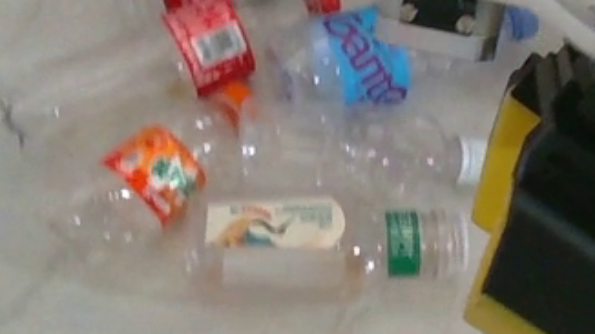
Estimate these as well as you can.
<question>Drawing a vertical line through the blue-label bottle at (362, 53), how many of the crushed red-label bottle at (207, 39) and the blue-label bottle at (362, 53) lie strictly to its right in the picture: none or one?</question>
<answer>none</answer>
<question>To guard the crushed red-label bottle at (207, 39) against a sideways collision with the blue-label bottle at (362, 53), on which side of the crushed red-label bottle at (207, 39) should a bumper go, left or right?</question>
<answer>right</answer>
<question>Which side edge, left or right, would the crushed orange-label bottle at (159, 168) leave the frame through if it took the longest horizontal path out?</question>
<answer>right</answer>
